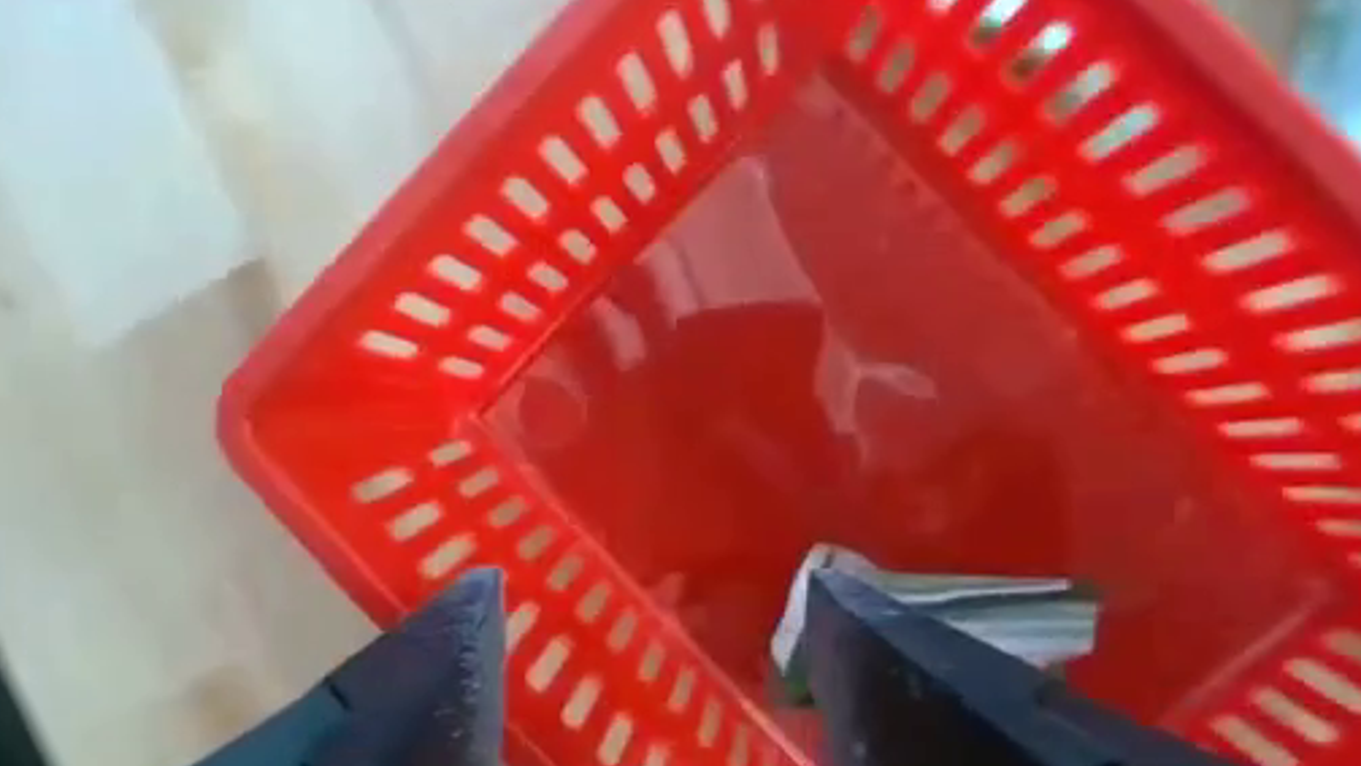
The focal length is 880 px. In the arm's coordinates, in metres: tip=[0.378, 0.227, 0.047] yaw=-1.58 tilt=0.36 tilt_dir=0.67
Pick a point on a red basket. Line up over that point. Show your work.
Red basket: pixel (1105, 258)
Where the gripper would land: (706, 536)
Error right in the picture ≈ 0.059 m
Error up in the picture ≈ 0.045 m
Picture right, in the arm's axes = (cos(yaw), sin(yaw)) = (cos(-1.58), sin(-1.58)) = (-0.009, -1.000)
Picture up, in the arm's axes = (-sin(yaw), cos(yaw)) = (1.000, -0.009)
Move = error right * picture right + error up * picture up = 0.059 * (-0.009, -1.000) + 0.045 * (1.000, -0.009) = (0.044, -0.059) m
Target = tip + move = (0.378, 0.227) + (0.044, -0.059) = (0.422, 0.168) m
Length of the move = sqrt(0.044^2 + (-0.059)^2) = 0.074 m
Already lined up (within 0.02 m)? 0.074 >= 0.02, so no
